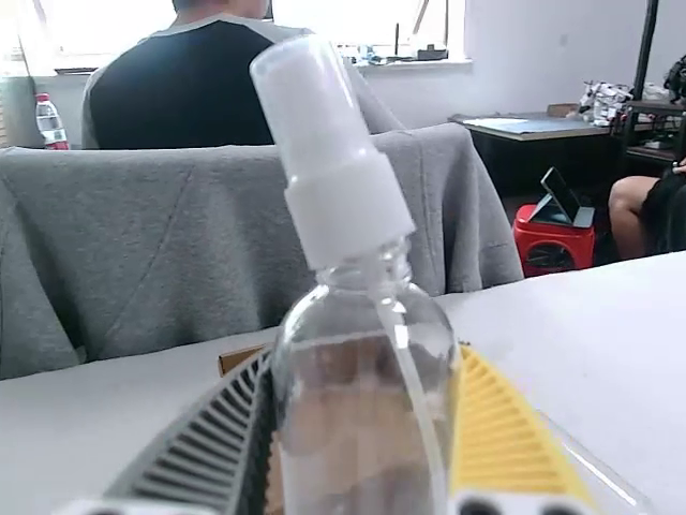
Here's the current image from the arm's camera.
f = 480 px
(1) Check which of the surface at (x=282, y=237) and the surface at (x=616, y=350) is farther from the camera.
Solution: The surface at (x=282, y=237)
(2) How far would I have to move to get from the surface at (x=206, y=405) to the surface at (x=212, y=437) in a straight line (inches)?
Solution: 0.3 inches
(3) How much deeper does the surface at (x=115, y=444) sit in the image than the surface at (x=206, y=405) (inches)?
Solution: 11.0 inches
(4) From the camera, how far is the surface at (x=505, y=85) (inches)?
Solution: 100.2 inches
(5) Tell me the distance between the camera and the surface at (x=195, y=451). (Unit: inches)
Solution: 3.4 inches
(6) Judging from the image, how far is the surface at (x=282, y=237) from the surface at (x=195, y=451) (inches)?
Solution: 16.4 inches
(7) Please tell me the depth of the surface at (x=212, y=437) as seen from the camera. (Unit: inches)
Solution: 3.5 inches
